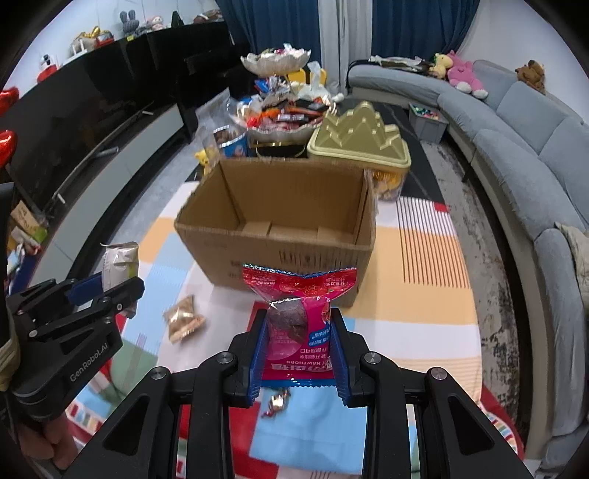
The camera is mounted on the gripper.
Is the open cardboard box @ column 280, row 251 at a shallower depth than the spot at column 388, row 189? (Y/N) Answer: Y.
Is the spot at column 356, row 247 at a shallower depth than the red hawthorn packet @ column 299, row 313? (Y/N) Answer: N.
Is the spot at column 314, row 227 at a shallower depth than the spot at column 410, row 86? (Y/N) Answer: Y.
Is the spot at column 188, row 87 at a shallower depth than the spot at column 279, row 404? (Y/N) Answer: N.
the depth at the spot at column 393, row 298? No need to be exact. Answer: About 336 millimeters from the camera.
Distance between the spot at column 410, row 86 and the spot at column 279, row 404 please
No need to be exact. Answer: My estimate is 2013 millimeters.
